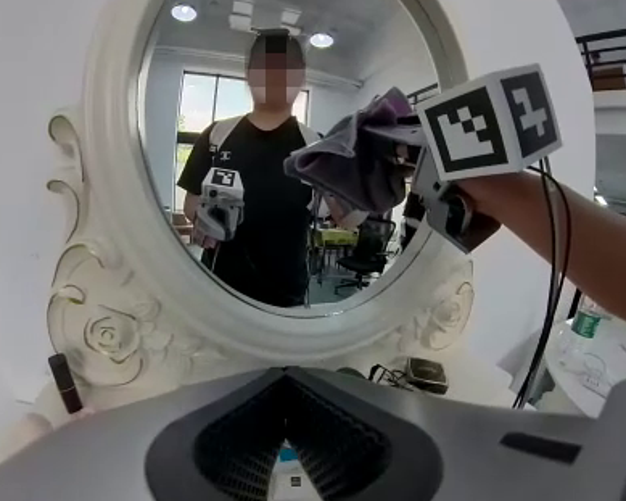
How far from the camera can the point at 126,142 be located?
172 mm

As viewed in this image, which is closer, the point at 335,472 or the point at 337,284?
the point at 335,472

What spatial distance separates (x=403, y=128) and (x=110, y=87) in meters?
0.289

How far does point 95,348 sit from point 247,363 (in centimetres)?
17.7

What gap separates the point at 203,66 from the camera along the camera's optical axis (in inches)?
168.21

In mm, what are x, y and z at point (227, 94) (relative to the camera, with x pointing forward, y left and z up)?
(4693, 1837, 3536)

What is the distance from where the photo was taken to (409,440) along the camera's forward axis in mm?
53

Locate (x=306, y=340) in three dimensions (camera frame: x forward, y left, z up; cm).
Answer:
(28.9, 0.7, -11.1)

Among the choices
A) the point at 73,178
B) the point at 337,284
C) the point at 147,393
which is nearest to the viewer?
the point at 73,178

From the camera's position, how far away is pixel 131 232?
190 millimetres

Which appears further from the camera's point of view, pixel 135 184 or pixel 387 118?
pixel 387 118

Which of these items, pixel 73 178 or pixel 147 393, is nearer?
pixel 73 178

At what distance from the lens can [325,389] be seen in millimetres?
84

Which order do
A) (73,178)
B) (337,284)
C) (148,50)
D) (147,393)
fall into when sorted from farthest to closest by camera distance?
(337,284), (147,393), (148,50), (73,178)

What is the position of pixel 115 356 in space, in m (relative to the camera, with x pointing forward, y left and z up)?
(0.201, 0.213, -0.118)

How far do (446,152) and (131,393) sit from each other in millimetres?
405

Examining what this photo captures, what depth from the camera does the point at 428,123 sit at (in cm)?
16.6

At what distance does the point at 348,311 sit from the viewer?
13.32 inches

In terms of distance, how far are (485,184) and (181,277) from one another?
0.298m

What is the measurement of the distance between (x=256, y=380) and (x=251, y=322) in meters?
0.180

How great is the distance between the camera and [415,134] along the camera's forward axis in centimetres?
20.8

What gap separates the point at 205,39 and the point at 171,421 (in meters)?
6.435

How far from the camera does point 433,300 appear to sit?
384 millimetres
